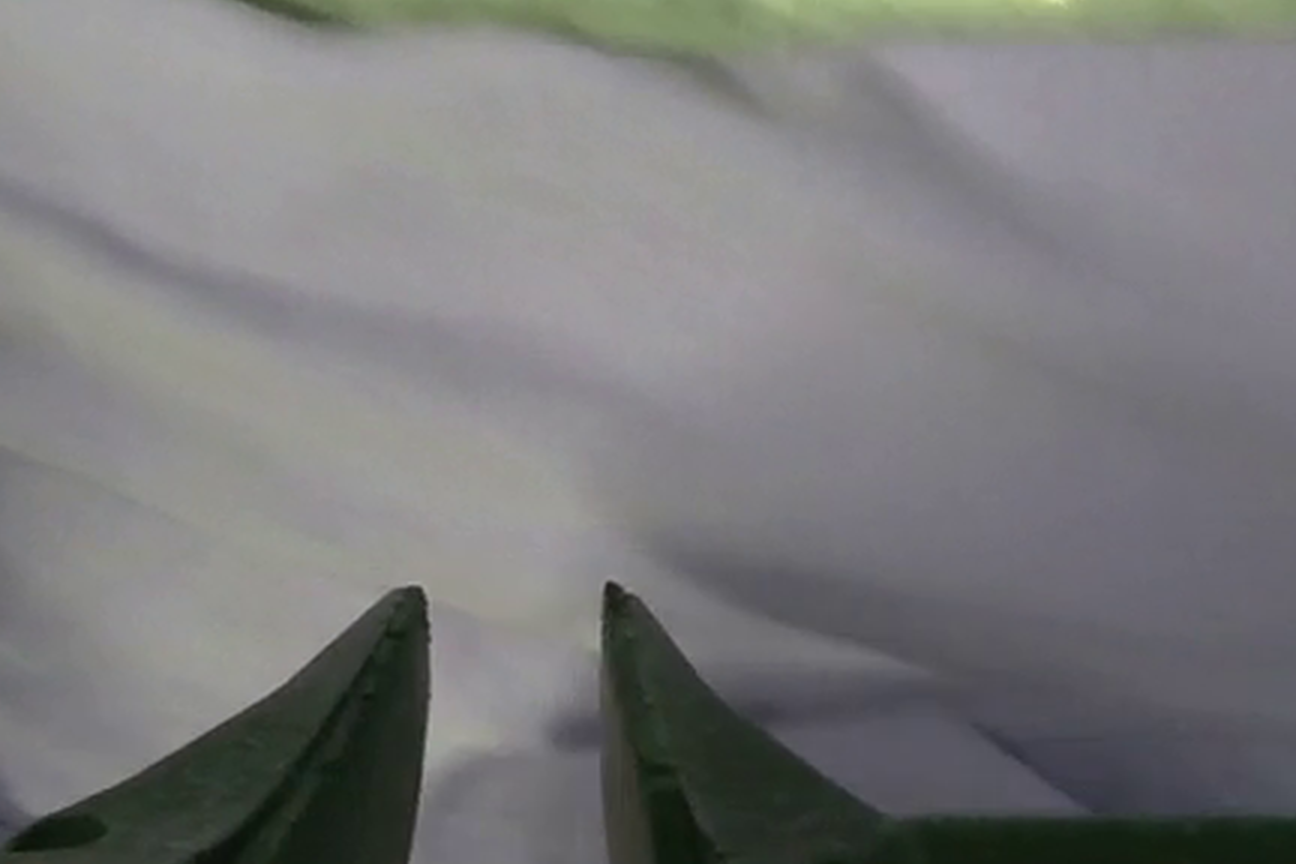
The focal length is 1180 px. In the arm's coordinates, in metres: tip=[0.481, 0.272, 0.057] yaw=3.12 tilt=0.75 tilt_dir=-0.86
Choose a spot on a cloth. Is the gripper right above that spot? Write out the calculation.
Cloth: pixel (58, 328)
Going straight down, the gripper lands at: (641, 529)
Gap right in the image ≈ -0.131 m
Gap up in the image ≈ 0.015 m
Image right, in the arm's axes = (cos(yaw), sin(yaw)) = (cos(3.12), sin(3.12)) = (-1.000, 0.022)
Image up, in the arm's axes = (-sin(yaw), cos(yaw)) = (-0.022, -1.000)
Move = gap right × image right + gap up × image up = -0.131 × (-1.000, 0.022) + 0.015 × (-0.022, -1.000) = (0.131, -0.018) m
New position = tip + move = (0.481, 0.272) + (0.131, -0.018) = (0.612, 0.254) m
Length of the move = √(0.131² + (-0.018)²) = 0.132 m
Lined up (within 0.02 m)? 0.132 ≥ 0.02, so no
